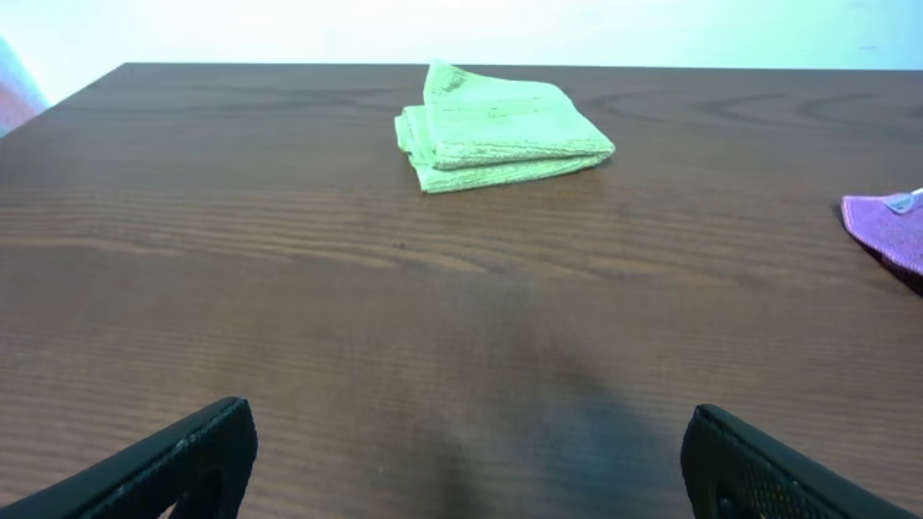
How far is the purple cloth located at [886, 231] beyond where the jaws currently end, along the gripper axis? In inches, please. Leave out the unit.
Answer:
9
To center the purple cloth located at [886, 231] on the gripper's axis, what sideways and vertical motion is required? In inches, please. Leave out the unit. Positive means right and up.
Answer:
+11, -2
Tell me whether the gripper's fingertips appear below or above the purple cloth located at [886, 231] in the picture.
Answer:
below
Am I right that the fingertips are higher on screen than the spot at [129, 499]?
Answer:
yes
